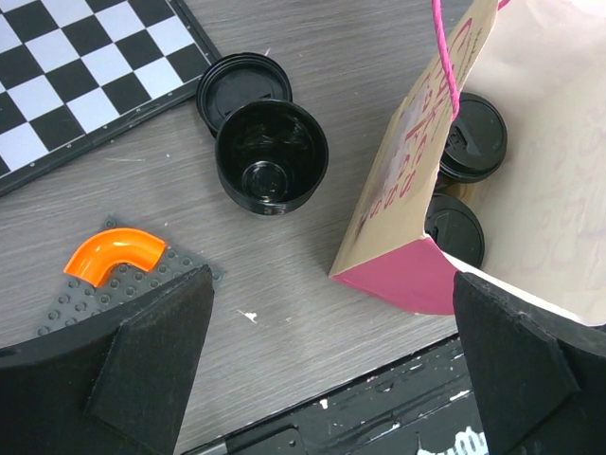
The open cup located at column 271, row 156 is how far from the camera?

41.4 centimeters

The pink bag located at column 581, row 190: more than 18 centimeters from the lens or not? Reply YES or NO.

YES

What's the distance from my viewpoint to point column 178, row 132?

44.8 centimeters

